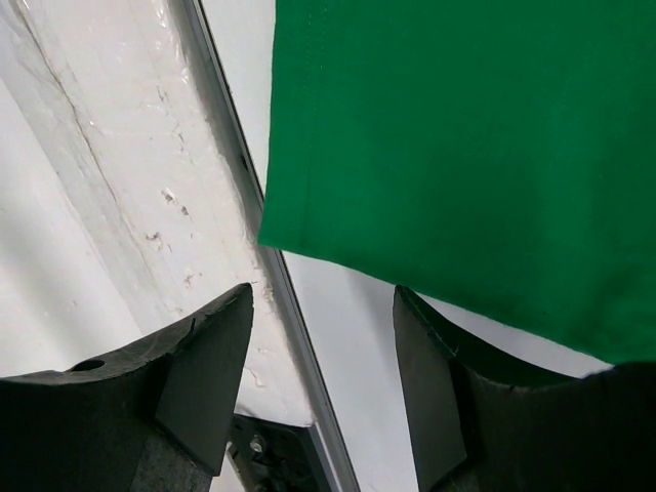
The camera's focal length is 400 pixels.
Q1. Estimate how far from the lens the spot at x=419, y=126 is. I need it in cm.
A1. approximately 15.2 cm

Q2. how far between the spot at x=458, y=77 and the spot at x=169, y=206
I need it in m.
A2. approximately 0.162 m

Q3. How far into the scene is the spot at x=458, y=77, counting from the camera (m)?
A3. approximately 0.139 m

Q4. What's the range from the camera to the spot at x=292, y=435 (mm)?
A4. approximately 286 mm

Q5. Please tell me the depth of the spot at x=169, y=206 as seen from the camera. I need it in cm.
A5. approximately 22.1 cm

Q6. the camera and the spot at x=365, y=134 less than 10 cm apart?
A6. no

